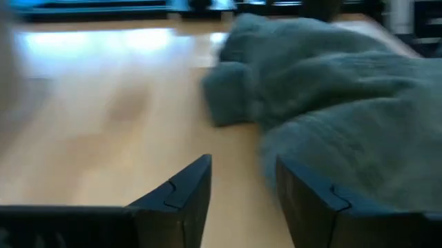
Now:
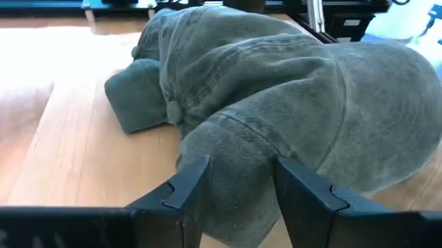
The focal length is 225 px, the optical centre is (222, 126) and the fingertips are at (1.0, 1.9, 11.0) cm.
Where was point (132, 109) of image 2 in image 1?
[222, 106]
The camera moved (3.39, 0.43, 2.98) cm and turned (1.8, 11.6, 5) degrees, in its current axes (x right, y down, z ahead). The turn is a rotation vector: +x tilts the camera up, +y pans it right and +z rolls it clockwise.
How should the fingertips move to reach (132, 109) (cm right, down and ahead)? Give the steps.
Match in image 1: (222, 106)
Lens distortion: small
Without the rotation = (222, 106) rotated by (-1.8, -11.6, -5) degrees = (174, 115)
Parallax in x = 174 − 132 = 42 px
Pixels from centre = 174 − 222 = -48 px
Depth = (focal length × move right − pixels from centre × move ahead) ÷ parallax = (225 × 3.39 − (-48) × 2.98) ÷ 42 = (762.75 − (-143.04)) ÷ 42 = 905.79 ÷ 42 = 21.6 cm
Right of the camera ≈ -8.8 cm
Down from the camera ≈ -1.6 cm
Offset = (right, down, depth) − fingertips = (-8.8, -1.6, 21.6) − (1.0, 1.9, 11.0) = (-9.8, -3.5, 10.6) cm
Is that point where the fingertips would close? no
